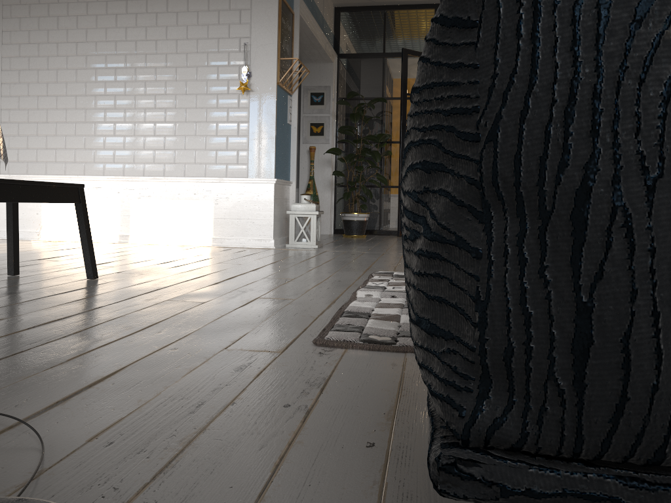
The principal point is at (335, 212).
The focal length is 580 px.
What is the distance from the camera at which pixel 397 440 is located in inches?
37.3

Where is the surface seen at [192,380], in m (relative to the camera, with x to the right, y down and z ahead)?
(-0.31, 0.36, 1.25)

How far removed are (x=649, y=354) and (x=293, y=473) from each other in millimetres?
601

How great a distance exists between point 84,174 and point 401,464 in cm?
500

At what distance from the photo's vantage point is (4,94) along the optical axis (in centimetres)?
533

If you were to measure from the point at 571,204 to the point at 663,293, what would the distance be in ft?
0.25

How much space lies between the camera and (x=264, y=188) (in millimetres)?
4959

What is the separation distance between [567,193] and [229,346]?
1327 millimetres

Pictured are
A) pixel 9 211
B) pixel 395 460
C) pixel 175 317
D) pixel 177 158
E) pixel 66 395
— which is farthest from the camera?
pixel 177 158

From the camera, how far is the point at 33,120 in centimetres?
528

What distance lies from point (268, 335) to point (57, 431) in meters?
0.78

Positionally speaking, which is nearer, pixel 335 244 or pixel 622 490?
pixel 622 490

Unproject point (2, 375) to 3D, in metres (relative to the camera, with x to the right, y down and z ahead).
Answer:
(-0.72, 0.35, 1.25)

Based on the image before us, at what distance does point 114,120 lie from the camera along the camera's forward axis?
203 inches

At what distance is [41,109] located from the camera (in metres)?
5.28

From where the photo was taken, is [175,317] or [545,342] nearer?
[545,342]

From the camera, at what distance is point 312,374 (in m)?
1.31

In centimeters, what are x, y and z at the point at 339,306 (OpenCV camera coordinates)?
(2, 36, 219)

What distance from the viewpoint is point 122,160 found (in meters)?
5.14

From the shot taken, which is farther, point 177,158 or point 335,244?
point 335,244

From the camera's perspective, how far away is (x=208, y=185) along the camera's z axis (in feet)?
16.5

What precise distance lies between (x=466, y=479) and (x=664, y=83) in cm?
29

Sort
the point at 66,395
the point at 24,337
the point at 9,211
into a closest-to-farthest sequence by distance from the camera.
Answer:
the point at 66,395 < the point at 24,337 < the point at 9,211
